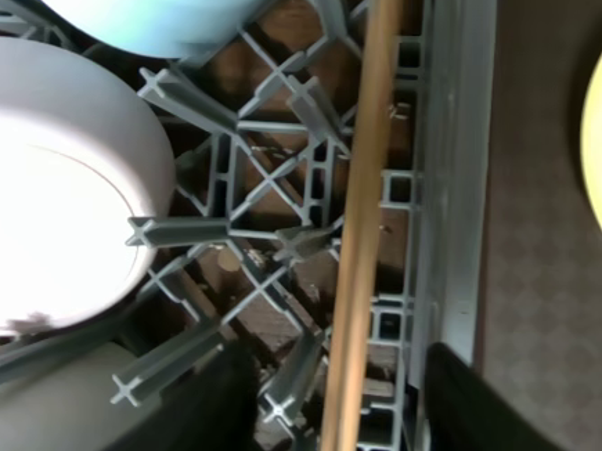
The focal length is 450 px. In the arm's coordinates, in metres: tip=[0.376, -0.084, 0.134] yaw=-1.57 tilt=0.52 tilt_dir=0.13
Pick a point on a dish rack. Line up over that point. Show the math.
Dish rack: at (424, 313)
Going straight down, the gripper lands at: (356, 284)
Error right in the image ≈ 0.029 m
Error up in the image ≈ -0.005 m
Image right, in the arm's axes = (cos(yaw), sin(yaw)) = (cos(-1.57), sin(-1.57)) = (0.001, -1.000)
Image up, in the arm's axes = (-sin(yaw), cos(yaw)) = (1.000, 0.001)
Move = error right · image right + error up · image up = 0.029 · (0.001, -1.000) + (-0.005) · (1.000, 0.001) = (-0.005, -0.029) m
Goal = tip + move = (0.376, -0.084) + (-0.005, -0.029) = (0.371, -0.113) m
Length of the move = √((-0.005)² + (-0.029)²) = 0.029 m
Already lined up (within 0.02 m)? 0.029 ≥ 0.02, so no
